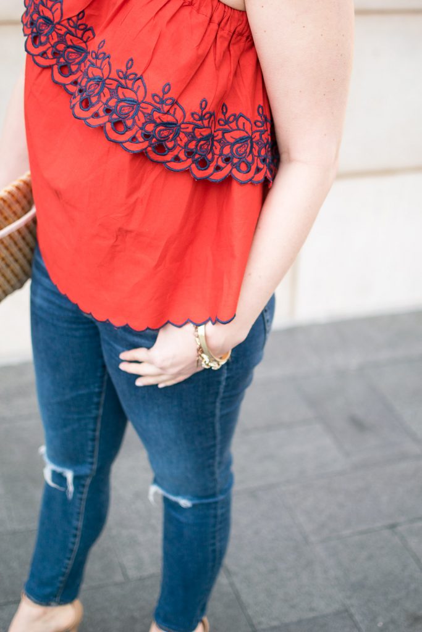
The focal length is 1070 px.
<question>To grasp the gold chain bracelet at [206, 351], what opening width is needed (centimeters)? Format: JSON</question>
<answer>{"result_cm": 7}</answer>
